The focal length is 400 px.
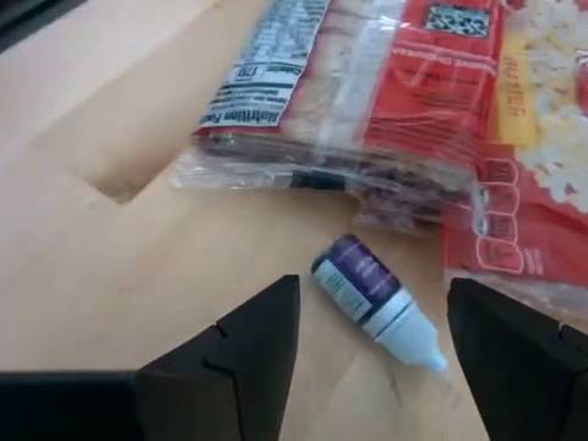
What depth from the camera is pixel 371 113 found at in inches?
5.03

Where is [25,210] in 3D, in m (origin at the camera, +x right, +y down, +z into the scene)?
(-0.091, -0.004, 0.143)

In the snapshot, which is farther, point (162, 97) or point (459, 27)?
point (162, 97)

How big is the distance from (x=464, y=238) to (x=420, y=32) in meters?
0.080

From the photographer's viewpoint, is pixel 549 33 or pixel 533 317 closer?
pixel 533 317

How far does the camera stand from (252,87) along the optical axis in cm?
14.5

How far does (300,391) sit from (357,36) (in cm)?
12.4

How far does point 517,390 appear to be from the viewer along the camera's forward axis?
2.68 inches

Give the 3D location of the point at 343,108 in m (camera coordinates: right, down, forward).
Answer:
(0.017, -0.037, 0.131)

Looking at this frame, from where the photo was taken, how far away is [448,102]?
127 millimetres

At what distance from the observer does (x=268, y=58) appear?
0.496 feet

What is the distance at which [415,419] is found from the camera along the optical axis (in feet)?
0.377

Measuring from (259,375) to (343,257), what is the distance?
56 millimetres

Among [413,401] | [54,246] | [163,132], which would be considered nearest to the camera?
[413,401]

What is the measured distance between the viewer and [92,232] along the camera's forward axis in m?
0.140

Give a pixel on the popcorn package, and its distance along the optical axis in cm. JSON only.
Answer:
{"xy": [577, 110], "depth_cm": 13.4}

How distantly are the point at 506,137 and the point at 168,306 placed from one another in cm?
12.5

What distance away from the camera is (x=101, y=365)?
0.121 m
